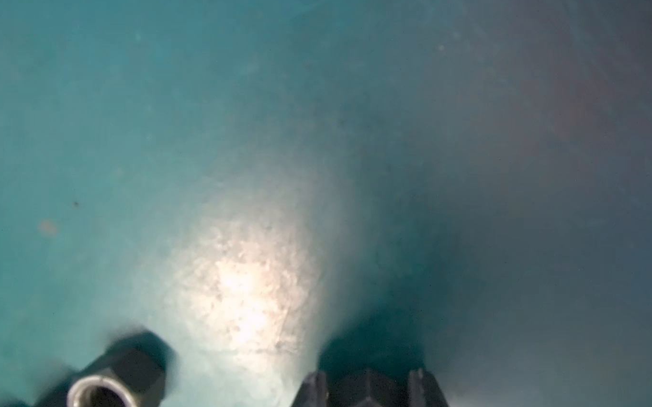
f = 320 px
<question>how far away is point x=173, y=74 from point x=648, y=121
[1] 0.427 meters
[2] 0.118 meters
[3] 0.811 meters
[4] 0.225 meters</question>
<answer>2</answer>
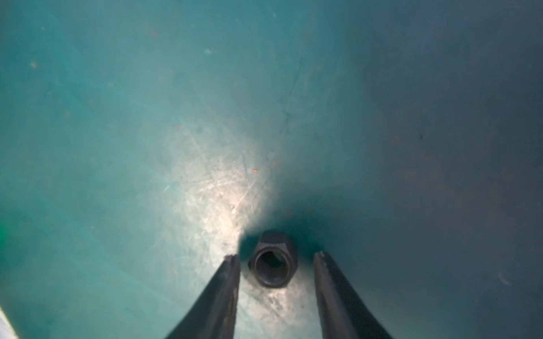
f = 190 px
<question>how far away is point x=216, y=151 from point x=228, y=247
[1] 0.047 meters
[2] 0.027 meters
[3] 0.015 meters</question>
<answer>1</answer>
